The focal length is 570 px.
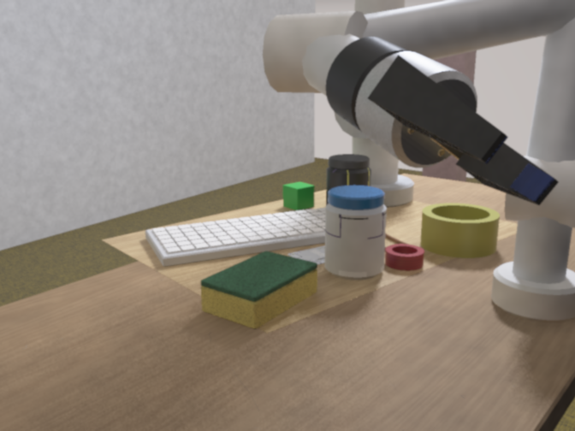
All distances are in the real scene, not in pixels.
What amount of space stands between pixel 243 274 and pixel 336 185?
14.27 inches

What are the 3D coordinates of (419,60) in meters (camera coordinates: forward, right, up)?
(0.368, 0.084, 0.099)

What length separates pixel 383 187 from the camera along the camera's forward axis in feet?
3.246

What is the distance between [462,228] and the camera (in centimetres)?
74.2

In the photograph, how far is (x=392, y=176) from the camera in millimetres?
1017

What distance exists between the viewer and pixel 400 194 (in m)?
0.996

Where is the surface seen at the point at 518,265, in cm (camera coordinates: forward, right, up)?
(59.6, 23.6, -5.1)

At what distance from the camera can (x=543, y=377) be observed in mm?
480

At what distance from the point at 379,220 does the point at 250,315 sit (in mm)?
201

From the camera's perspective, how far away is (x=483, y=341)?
538 mm

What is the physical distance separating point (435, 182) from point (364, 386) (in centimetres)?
78.4

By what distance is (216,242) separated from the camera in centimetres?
76.7

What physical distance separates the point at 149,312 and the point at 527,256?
39.2 centimetres

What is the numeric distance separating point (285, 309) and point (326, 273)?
0.122 meters

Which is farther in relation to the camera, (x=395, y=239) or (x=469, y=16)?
(x=395, y=239)

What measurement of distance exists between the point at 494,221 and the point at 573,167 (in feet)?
0.680

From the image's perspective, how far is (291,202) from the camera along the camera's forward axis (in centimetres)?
98.8

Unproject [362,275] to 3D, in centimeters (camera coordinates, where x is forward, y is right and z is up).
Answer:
(67.4, 8.8, -7.1)

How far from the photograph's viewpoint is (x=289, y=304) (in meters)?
0.601

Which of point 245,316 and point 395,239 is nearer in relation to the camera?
point 245,316
